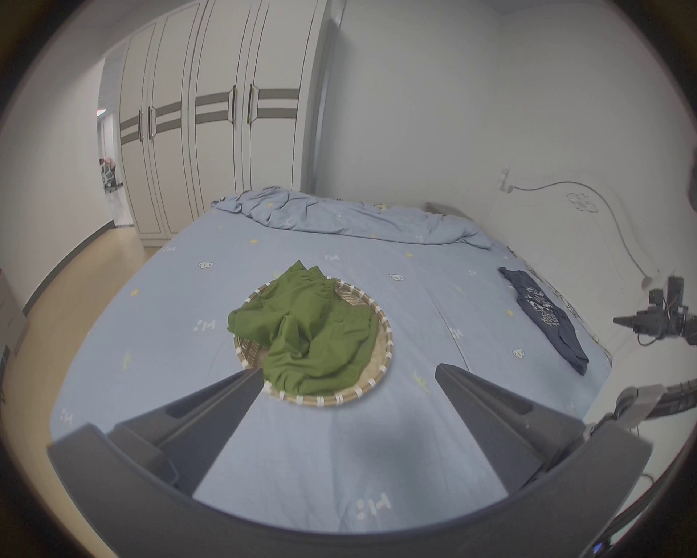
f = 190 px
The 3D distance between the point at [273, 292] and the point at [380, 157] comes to 166.4 cm.
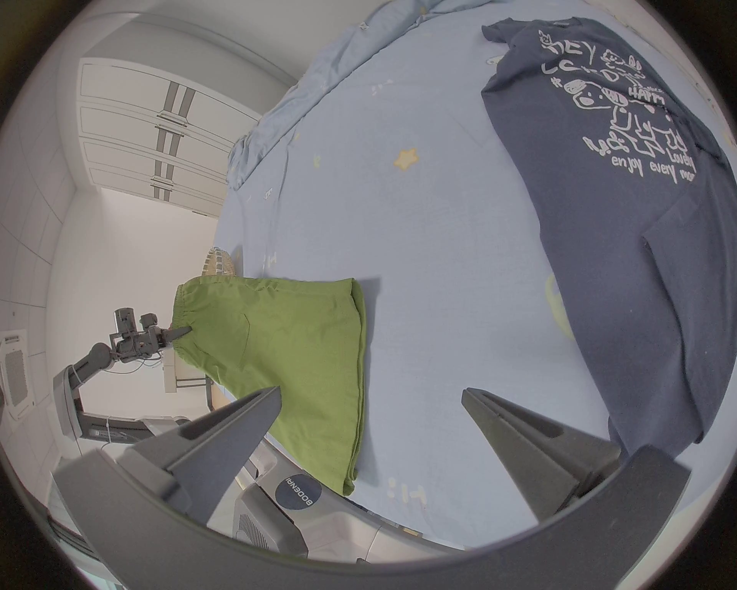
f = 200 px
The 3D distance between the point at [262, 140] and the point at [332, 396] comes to 94.4 cm.
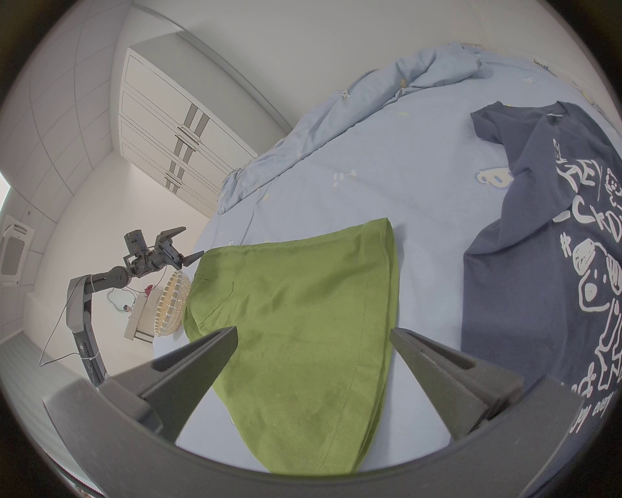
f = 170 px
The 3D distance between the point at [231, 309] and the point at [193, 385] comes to 23.6 cm.
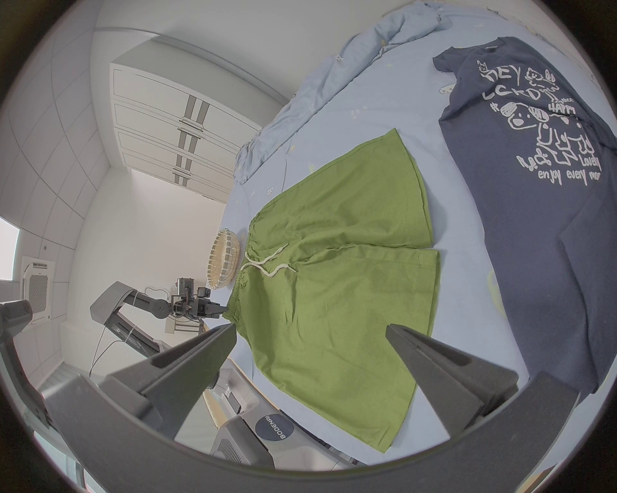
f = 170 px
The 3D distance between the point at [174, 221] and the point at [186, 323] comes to 205.4 cm.
